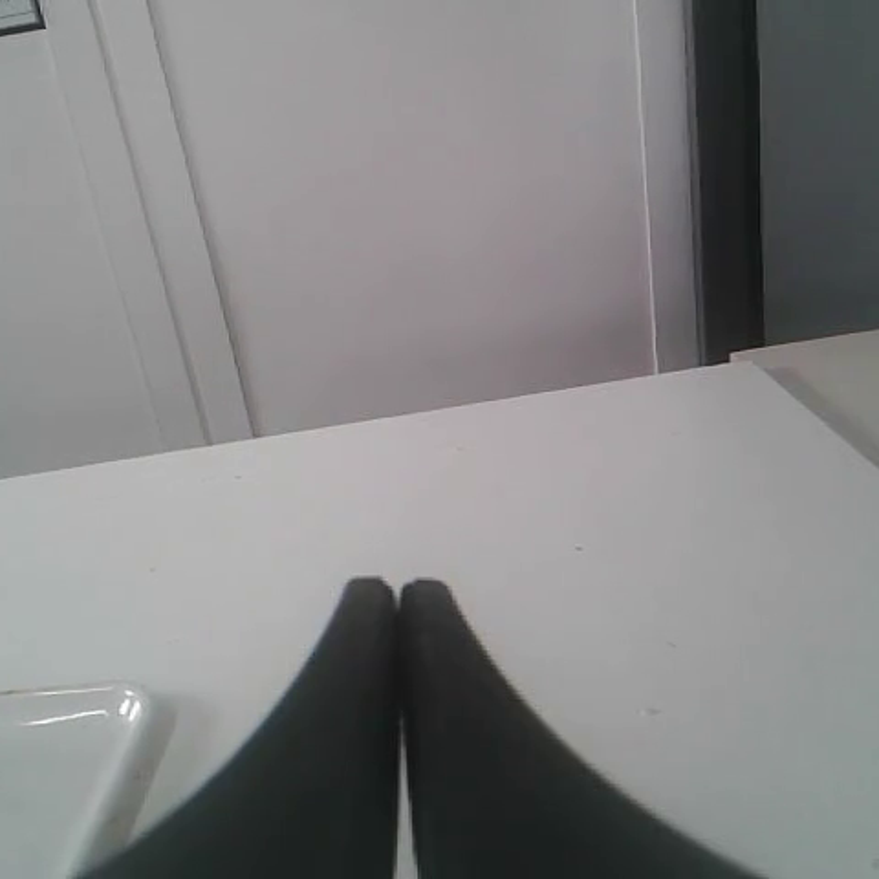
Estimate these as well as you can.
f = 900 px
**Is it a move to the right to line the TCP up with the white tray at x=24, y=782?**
no

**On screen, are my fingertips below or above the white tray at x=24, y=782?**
In the frame, the fingertips are above the white tray at x=24, y=782.

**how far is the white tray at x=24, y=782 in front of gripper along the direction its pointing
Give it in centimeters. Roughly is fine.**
23 centimeters or so.

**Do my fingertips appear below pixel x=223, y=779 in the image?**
No.

